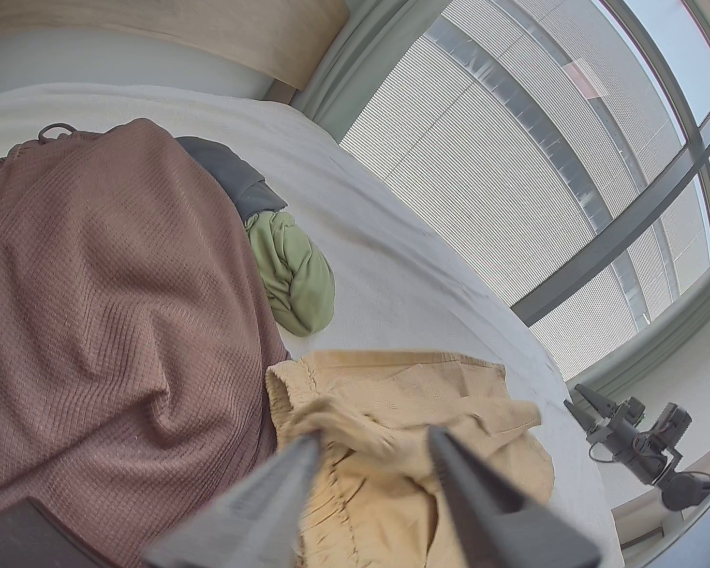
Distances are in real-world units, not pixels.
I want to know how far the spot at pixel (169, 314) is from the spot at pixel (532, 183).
140.7 centimeters
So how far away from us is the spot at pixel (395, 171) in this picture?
111.7 centimeters
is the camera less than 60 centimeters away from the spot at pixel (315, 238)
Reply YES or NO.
YES
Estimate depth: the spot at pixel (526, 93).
82.6 centimeters
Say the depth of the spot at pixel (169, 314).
11.7 centimeters
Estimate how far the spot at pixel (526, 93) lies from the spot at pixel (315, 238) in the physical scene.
124.6 centimeters
